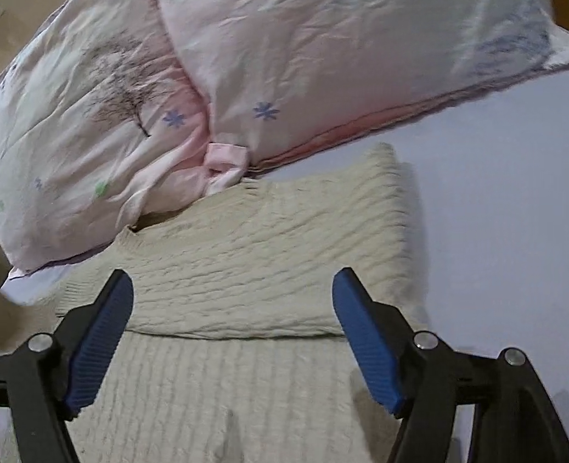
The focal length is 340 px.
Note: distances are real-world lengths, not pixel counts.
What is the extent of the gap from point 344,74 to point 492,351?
0.253 metres

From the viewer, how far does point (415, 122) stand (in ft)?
1.021

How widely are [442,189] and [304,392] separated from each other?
0.180 m

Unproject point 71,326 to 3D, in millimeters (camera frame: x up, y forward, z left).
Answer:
(-28, 75, 56)

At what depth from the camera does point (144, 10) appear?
1.032 feet

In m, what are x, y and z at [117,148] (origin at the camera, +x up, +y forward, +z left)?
(0.099, 0.367, 0.203)

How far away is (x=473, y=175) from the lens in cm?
23.9

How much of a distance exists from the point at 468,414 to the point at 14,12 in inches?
29.54

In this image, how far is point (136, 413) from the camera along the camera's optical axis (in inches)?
9.02

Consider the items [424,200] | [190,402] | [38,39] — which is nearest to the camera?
[190,402]

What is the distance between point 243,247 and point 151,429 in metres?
0.176

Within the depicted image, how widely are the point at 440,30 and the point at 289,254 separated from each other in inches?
9.47

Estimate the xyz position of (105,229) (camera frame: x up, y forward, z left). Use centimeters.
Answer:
(-0.2, 41.8, 24.5)

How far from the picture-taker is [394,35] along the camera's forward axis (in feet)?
0.821

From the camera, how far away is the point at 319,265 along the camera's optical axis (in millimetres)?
241

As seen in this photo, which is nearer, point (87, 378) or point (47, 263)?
point (87, 378)

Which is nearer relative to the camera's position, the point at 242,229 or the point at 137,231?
the point at 242,229

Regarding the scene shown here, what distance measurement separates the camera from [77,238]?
0.430 metres

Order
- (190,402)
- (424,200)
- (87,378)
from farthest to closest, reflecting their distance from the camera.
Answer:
1. (424,200)
2. (190,402)
3. (87,378)

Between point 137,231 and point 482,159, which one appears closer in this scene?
point 482,159

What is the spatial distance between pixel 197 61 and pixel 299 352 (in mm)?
291

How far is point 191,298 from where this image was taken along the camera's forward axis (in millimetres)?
280

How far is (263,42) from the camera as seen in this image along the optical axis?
0.271 metres
